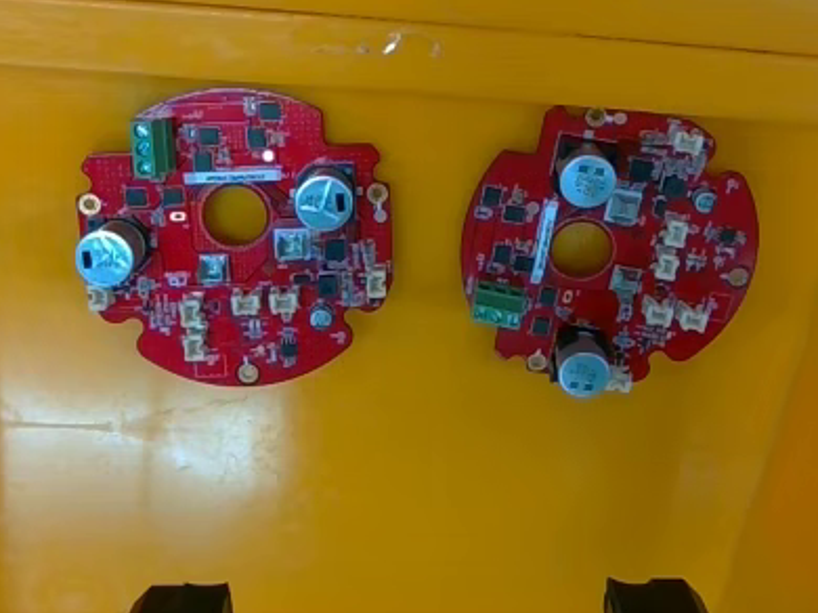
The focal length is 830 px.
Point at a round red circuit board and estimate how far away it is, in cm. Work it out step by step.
Location: (680, 250)
Edge pixels: (495, 345), (712, 153)
Apparent span = √((712 − 495)² + (345 − 153)²) = 290 px
Physical span ≈ 9.0 cm
Distance = focal length × physical span / apparent span = 830 × 9.0 / 290 = 25.8 cm
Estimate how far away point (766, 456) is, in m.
0.304
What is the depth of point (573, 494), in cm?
30.5
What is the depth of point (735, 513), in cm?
31.5
